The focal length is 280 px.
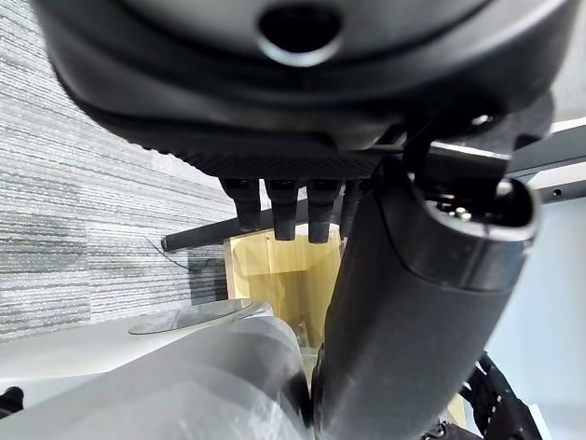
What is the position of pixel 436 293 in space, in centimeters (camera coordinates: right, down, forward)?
(2.6, 1.3, 4.8)

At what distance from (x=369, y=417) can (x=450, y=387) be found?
0.079ft

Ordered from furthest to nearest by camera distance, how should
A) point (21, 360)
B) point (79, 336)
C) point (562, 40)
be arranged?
point (79, 336) → point (21, 360) → point (562, 40)

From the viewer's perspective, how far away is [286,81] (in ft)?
0.151

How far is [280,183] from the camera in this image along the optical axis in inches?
5.58

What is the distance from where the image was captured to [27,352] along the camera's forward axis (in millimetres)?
108

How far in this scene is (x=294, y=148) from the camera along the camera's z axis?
6.4 centimetres

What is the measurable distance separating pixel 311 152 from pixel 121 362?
0.086 m

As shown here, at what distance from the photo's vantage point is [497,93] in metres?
0.044

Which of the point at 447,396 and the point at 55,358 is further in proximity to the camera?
the point at 55,358

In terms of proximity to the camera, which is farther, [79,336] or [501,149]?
[79,336]

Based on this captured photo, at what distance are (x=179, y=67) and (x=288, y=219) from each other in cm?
13.6

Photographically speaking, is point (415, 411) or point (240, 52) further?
point (415, 411)

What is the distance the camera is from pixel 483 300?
0.156ft

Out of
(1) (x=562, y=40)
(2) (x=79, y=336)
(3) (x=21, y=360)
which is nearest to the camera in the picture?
(1) (x=562, y=40)

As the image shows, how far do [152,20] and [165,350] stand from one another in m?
0.076

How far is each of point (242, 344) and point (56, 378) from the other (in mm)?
50

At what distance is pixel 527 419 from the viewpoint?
0.605ft

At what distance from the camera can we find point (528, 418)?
18.5 centimetres

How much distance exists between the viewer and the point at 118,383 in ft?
0.204

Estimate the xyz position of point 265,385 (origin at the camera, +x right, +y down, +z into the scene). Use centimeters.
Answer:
(-0.8, 5.0, 8.4)

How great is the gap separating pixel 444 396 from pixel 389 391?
1.2 centimetres

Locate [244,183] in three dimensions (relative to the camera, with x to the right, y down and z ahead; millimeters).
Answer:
(-24, -18, 145)
